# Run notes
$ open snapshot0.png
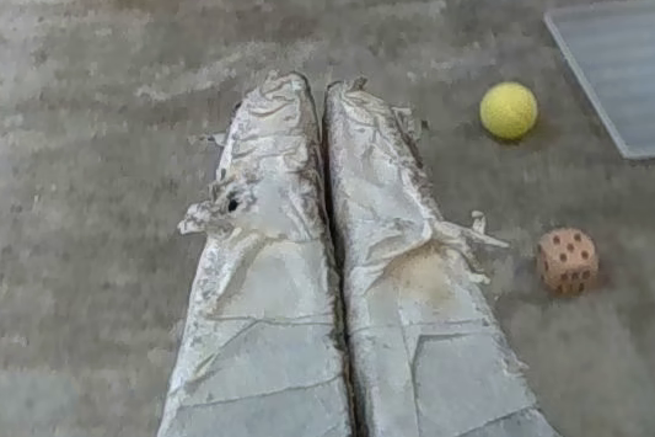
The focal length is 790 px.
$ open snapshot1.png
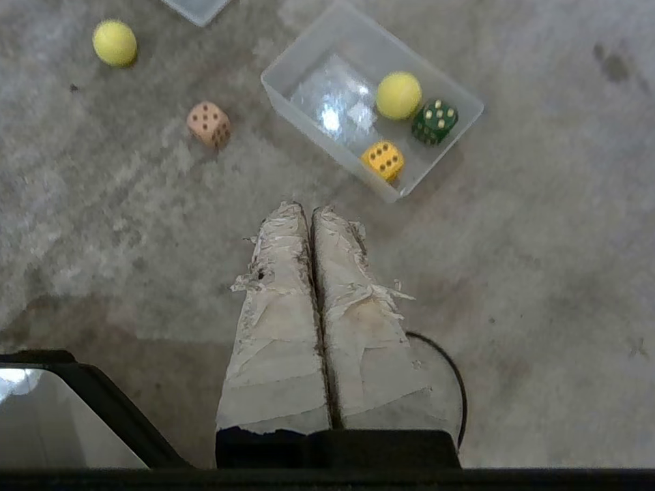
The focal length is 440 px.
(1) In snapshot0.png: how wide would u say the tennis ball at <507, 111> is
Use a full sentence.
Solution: The span of the tennis ball at <507, 111> from edge to edge is 7 cm.
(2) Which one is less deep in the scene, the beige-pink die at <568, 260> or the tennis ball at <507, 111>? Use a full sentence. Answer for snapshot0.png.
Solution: Of the beige-pink die at <568, 260> and the tennis ball at <507, 111>, the lower depth value goes to the beige-pink die.
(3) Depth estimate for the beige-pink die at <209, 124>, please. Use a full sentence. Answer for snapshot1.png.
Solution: The beige-pink die at <209, 124> has a depth from the camera of 65 cm.
